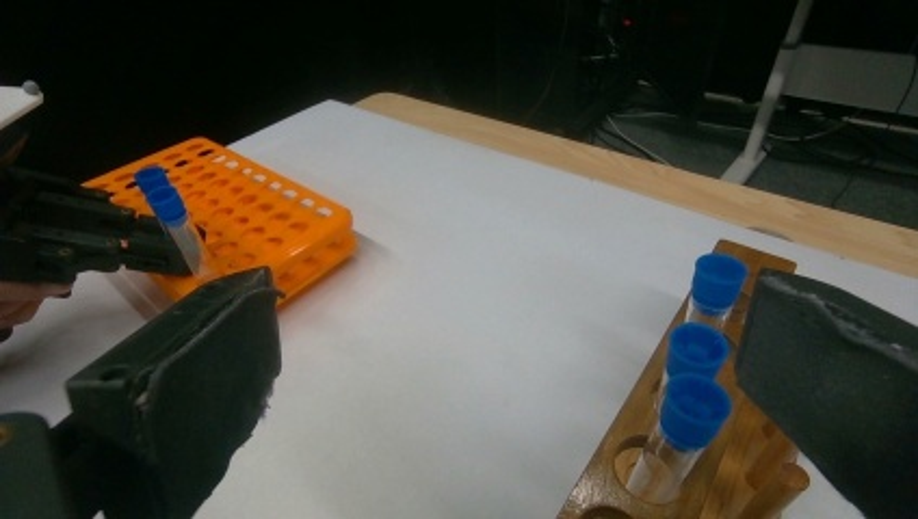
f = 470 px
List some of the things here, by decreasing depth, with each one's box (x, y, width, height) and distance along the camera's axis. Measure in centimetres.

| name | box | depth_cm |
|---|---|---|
| blue-capped test tube | [684, 253, 63, 76] | 16.1 |
| blue-capped test tube | [654, 322, 76, 87] | 14.3 |
| blue-capped test tube | [626, 374, 106, 130] | 12.6 |

